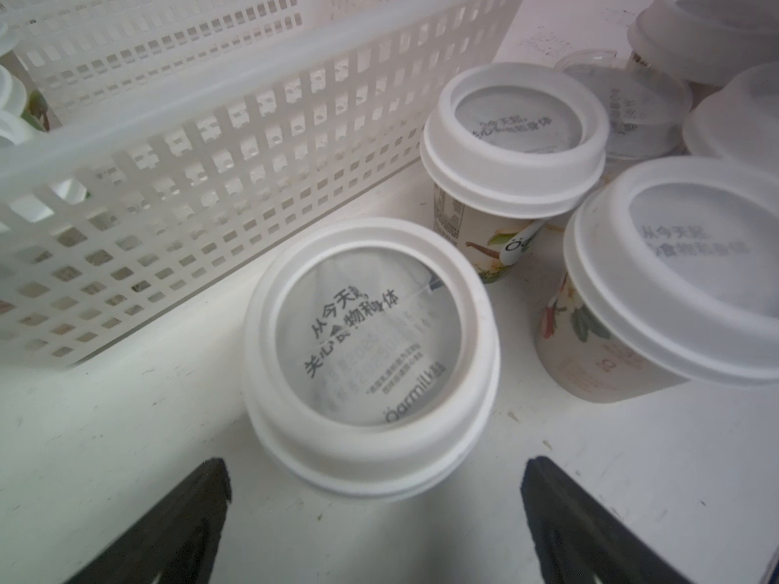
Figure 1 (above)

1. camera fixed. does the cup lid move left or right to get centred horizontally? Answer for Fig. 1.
left
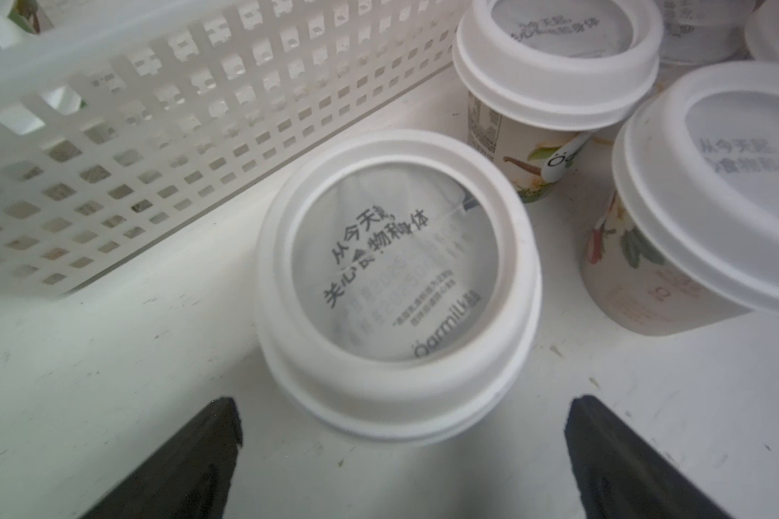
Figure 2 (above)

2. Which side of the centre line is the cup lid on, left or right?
right
